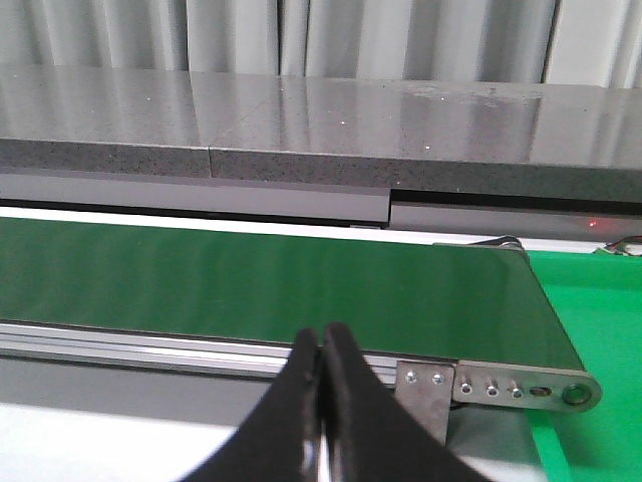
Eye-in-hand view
<question>does the point at (232, 369) sit further than 500mm away from the lens
Return a boolean.</question>
<answer>false</answer>
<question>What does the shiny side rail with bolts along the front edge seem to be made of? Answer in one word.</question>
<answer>Metal</answer>
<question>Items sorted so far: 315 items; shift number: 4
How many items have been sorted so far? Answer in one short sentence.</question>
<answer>So far, 315 items have been sorted.</answer>
<question>In this picture, how far from the camera is the point at (61, 229) (millimeters)?</question>
<answer>443</answer>
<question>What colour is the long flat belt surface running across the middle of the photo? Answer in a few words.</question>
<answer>Dark green</answer>
<question>Checking: how far is the long green conveyor belt seen at (262, 286) from my camera right now (millimeters)?</question>
<answer>364</answer>
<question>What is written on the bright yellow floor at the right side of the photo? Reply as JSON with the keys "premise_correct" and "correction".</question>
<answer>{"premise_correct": false, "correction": "The bright surface at the right side is green, not yellow."}</answer>
<question>Based on this photo, what's the distance between the long green conveyor belt seen at (262, 286) and the point at (61, 229) (millimeters)?</question>
<answer>207</answer>
